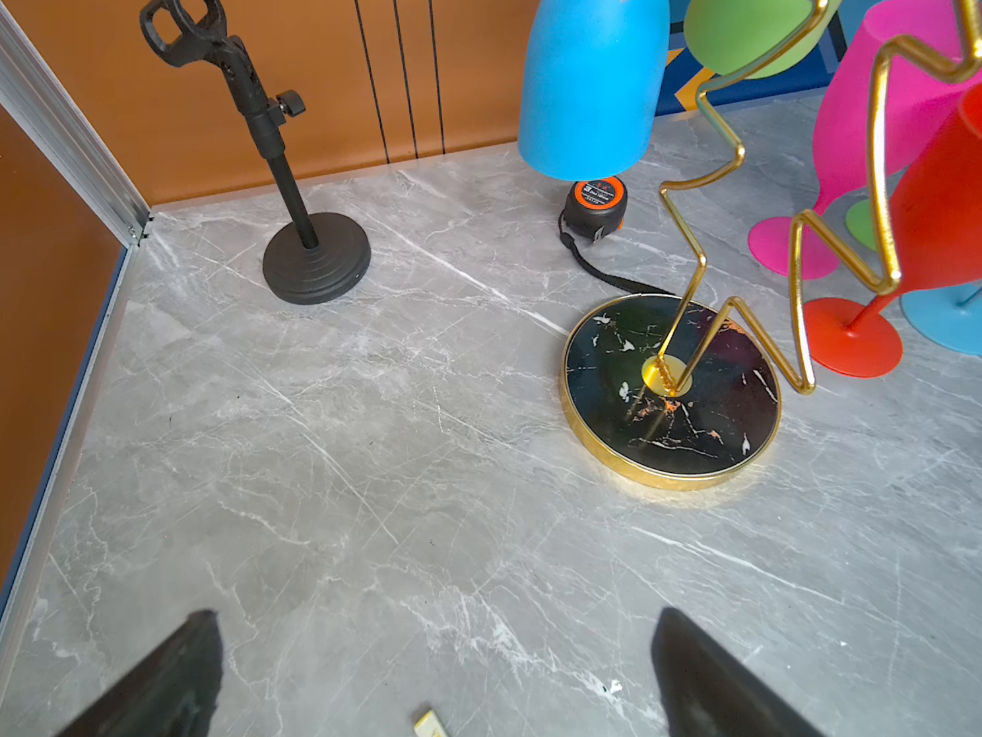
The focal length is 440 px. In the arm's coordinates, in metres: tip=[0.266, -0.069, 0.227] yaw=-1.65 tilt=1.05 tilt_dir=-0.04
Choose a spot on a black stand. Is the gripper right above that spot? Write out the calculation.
Black stand: pixel (319, 249)
Going straight down, the gripper lands at: (469, 673)
Gap right in the picture ≈ -0.135 m
Gap up in the picture ≈ 0.338 m
Picture right, in the arm's axes = (cos(yaw), sin(yaw)) = (cos(-1.65), sin(-1.65)) = (-0.079, -0.997)
Picture up, in the arm's axes = (-sin(yaw), cos(yaw)) = (0.997, -0.079)
Move = gap right · picture right + gap up · picture up = -0.135 · (-0.079, -0.997) + 0.338 · (0.997, -0.079) = (0.348, 0.108) m
Goal = tip + move = (0.266, -0.069) + (0.348, 0.108) = (0.614, 0.039) m
Length of the move = √(0.348² + 0.108²) = 0.364 m
Lined up (within 0.02 m)? 0.364 ≥ 0.02, so no
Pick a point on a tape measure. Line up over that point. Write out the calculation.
Tape measure: pixel (596, 197)
Going straight down, the gripper lands at: (469, 673)
Gap right in the picture ≈ 0.137 m
Gap up in the picture ≈ 0.358 m
Picture right, in the arm's axes = (cos(yaw), sin(yaw)) = (cos(-1.65), sin(-1.65)) = (-0.079, -0.997)
Picture up, in the arm's axes = (-sin(yaw), cos(yaw)) = (0.997, -0.079)
Move = gap right · picture right + gap up · picture up = 0.137 · (-0.079, -0.997) + 0.358 · (0.997, -0.079) = (0.346, -0.165) m
Goal = tip + move = (0.266, -0.069) + (0.346, -0.165) = (0.612, -0.234) m
Length of the move = √(0.346² + (-0.165)²) = 0.383 m
Already lined up (within 0.02 m)? 0.383 ≥ 0.02, so no
